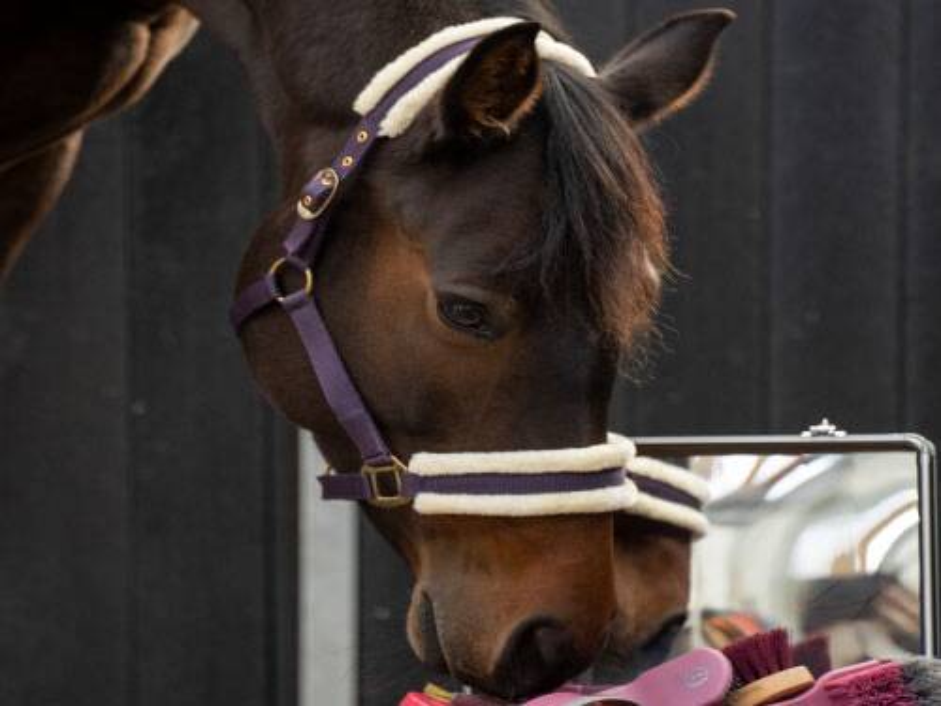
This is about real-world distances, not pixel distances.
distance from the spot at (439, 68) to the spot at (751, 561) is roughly 2 feet
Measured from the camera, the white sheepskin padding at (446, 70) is 7 feet away.
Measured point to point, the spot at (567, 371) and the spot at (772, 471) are 1 foot apart.
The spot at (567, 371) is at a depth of 7 feet.
